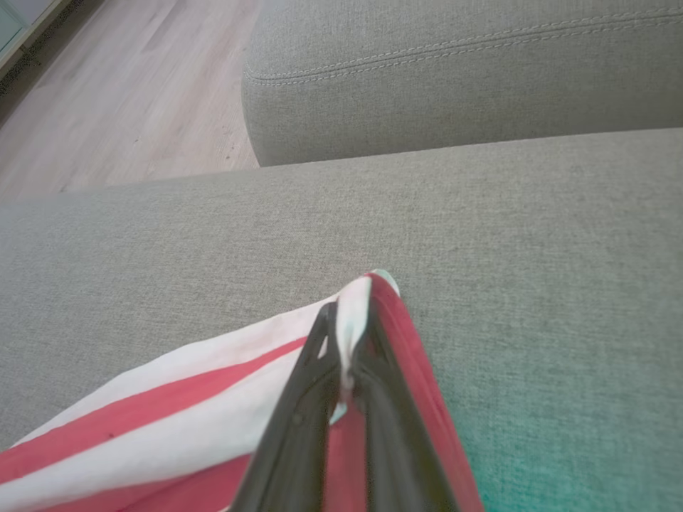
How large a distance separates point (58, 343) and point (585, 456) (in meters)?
0.242

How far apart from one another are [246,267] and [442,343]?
98mm

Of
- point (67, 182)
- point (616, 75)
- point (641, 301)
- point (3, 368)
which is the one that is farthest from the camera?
point (67, 182)

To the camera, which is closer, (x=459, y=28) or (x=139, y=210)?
(x=139, y=210)

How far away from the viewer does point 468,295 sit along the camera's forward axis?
12.1cm

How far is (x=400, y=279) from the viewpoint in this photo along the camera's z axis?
0.441 ft

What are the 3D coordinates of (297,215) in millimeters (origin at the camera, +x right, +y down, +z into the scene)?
(-22, -20, 177)

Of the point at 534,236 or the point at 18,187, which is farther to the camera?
the point at 18,187

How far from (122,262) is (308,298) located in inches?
5.26

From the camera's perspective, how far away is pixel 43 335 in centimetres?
19.6

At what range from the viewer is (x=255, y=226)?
7.23 inches

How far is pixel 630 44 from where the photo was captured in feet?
0.768

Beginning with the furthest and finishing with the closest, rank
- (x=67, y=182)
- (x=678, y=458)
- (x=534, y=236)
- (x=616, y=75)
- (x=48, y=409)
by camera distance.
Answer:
(x=67, y=182) > (x=616, y=75) > (x=48, y=409) > (x=534, y=236) > (x=678, y=458)

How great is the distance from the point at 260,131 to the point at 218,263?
268 mm

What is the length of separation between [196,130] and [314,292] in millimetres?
1058

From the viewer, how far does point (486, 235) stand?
0.134 meters

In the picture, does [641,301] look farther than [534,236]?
No

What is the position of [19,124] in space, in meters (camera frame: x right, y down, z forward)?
(-1.489, -0.610, 1.613)

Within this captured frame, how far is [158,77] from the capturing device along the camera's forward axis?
1.336 m

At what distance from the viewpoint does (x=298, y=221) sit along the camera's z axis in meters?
0.174

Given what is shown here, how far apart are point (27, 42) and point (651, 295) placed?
8.679 feet

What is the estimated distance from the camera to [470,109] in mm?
292

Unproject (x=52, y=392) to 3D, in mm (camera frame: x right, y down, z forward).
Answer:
(-146, 68, 167)
